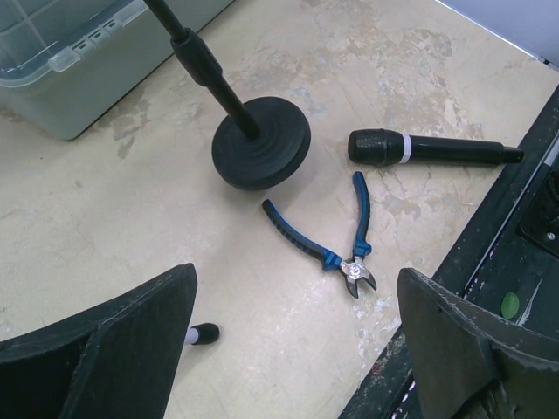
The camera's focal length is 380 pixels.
Q1. With the camera's leftward direction counted as positive, is the sideways correction the gripper needs to line up with the black microphone negative or positive?
A1. negative

Q2. Which side edge, left or right, could the black microphone reach with the shorter sideways trip?
A2. right

